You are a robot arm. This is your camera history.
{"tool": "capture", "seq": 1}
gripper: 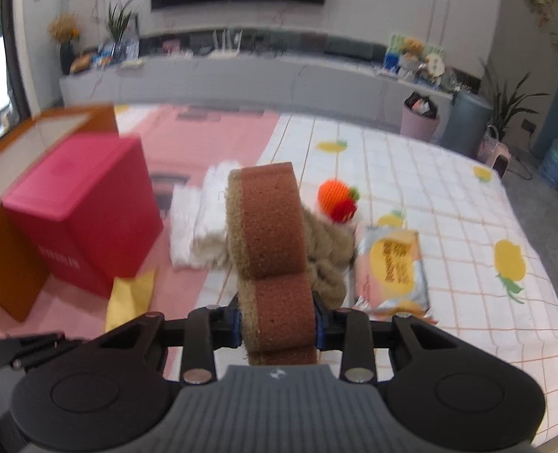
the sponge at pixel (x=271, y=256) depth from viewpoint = 10.4 cm
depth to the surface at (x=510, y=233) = 33.1 cm
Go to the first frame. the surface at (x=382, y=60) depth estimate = 150.1 cm
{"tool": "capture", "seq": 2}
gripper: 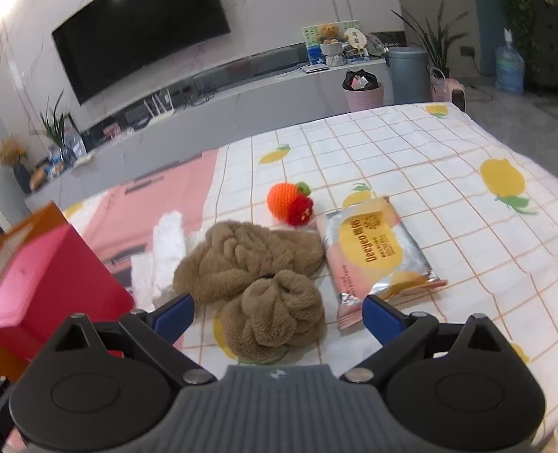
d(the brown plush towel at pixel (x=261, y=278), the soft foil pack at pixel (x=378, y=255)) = 9.4 cm
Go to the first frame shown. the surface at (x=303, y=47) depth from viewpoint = 155.6 cm
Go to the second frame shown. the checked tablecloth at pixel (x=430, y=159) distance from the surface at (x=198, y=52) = 174.6 cm
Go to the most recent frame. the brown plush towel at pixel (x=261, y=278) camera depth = 19.7 cm
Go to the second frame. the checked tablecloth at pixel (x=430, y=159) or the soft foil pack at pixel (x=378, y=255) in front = the soft foil pack
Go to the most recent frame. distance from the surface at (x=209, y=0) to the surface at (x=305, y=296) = 179.6 cm
